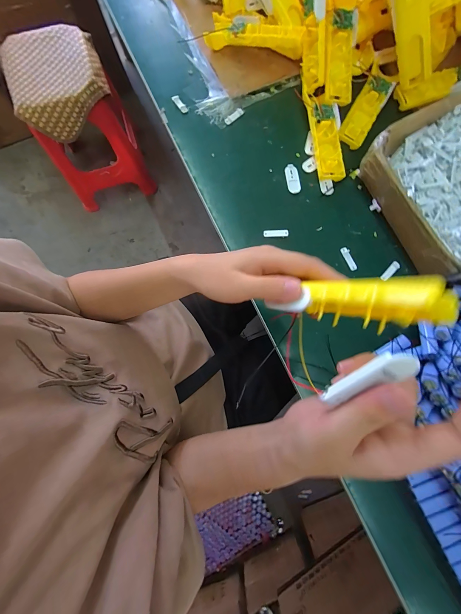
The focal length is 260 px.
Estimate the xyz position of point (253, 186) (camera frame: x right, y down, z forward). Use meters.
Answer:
(0.038, -0.198, 0.423)

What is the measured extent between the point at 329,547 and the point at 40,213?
1.72 meters

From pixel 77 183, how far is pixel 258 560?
5.149ft

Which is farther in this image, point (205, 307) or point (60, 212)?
point (60, 212)

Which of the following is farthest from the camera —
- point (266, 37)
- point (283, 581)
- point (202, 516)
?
point (202, 516)

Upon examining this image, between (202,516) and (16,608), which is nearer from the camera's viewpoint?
(16,608)

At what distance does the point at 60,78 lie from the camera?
79.9cm

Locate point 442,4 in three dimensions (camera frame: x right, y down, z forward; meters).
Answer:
(0.299, -0.428, 0.359)

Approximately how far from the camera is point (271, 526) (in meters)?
0.91

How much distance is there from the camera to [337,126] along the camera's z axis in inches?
16.35

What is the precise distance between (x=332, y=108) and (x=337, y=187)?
0.13 metres

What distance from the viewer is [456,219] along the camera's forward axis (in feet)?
1.14

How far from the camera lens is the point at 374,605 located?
0.53 m

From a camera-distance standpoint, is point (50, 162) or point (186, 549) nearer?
point (186, 549)

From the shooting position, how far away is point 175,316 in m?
0.43

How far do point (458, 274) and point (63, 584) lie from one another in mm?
477

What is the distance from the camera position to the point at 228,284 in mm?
224

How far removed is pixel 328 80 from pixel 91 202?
3.622ft

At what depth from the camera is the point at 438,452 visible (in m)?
0.14

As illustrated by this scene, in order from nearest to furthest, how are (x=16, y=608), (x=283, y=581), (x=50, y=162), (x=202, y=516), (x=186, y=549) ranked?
(x=16, y=608) < (x=186, y=549) < (x=283, y=581) < (x=202, y=516) < (x=50, y=162)

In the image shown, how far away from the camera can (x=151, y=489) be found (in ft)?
0.84

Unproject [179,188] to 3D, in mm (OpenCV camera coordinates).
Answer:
(-263, -609, 1330)

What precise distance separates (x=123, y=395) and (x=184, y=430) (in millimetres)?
128
